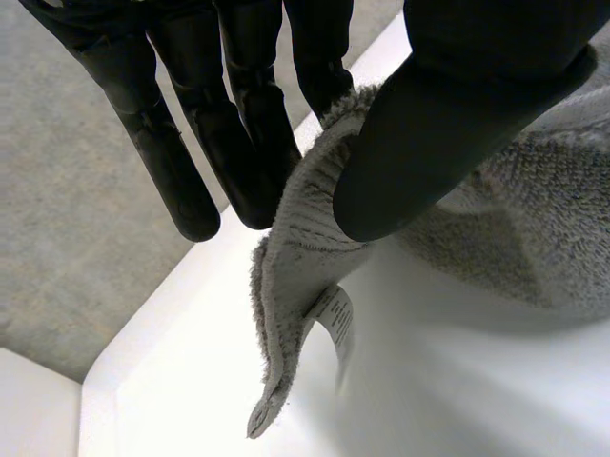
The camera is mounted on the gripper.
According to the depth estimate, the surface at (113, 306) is 0.614 m from the camera.
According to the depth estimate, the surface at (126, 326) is 0.620 m from the camera.
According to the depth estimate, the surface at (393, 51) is 0.639 m from the camera.
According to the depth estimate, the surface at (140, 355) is 0.511 m from the camera.
